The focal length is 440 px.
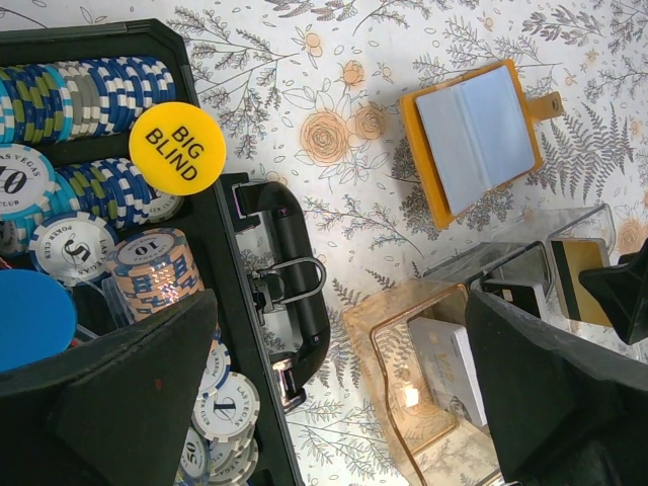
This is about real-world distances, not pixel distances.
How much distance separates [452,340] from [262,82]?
236mm

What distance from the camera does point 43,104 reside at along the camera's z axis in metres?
0.220

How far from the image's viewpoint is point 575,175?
0.425 meters

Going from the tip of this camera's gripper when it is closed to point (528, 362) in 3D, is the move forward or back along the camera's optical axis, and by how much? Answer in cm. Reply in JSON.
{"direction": "back", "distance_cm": 5.2}

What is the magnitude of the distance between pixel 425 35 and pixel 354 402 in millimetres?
309

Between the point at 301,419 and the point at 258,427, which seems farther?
the point at 301,419

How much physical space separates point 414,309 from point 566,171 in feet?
0.817

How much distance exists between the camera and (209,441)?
0.260 m

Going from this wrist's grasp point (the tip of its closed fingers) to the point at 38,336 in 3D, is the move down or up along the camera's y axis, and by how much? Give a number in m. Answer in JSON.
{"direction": "down", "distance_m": 0.023}

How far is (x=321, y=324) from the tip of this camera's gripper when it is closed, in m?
0.174

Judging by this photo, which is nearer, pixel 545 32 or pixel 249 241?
pixel 249 241

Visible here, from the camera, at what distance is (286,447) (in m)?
0.279

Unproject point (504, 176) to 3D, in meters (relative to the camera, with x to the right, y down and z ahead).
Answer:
(0.162, -0.059, 0.381)

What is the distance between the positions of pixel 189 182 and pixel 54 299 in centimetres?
8.8

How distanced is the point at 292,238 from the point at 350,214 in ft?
0.202

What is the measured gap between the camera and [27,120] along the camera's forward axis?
0.219 metres

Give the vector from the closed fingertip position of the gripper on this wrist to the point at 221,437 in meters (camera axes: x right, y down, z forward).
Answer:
(-0.066, 0.093, 0.105)

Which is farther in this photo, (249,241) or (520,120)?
(520,120)

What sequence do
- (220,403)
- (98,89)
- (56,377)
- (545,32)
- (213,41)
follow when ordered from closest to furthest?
(56,377)
(98,89)
(220,403)
(213,41)
(545,32)

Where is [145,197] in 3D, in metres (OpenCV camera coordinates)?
(-0.095, -0.024, 0.238)

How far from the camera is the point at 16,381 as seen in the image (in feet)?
0.242

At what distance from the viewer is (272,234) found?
31.2 centimetres

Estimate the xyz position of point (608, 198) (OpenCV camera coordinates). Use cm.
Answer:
(30.2, -4.7, 44.2)

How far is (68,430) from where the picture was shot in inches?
2.85

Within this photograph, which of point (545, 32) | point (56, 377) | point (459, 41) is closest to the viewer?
point (56, 377)

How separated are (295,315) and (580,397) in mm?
248

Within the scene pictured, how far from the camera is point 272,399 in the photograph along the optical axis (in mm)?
273
